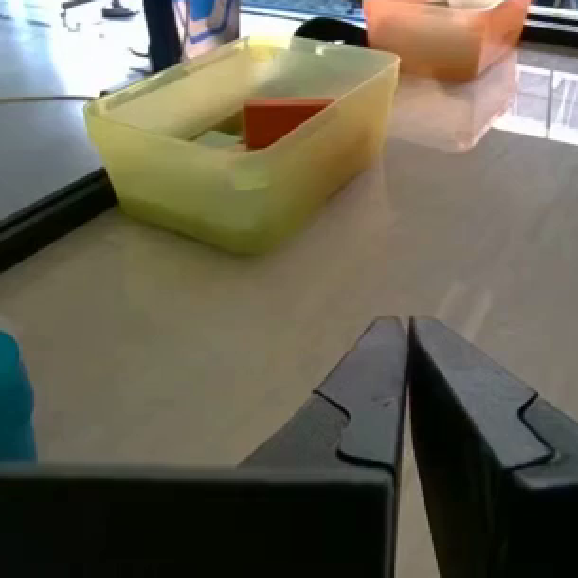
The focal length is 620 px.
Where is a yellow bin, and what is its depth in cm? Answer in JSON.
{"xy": [235, 198], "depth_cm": 31.6}
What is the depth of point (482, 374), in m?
0.080
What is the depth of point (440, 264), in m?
0.338
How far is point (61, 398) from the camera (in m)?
0.257
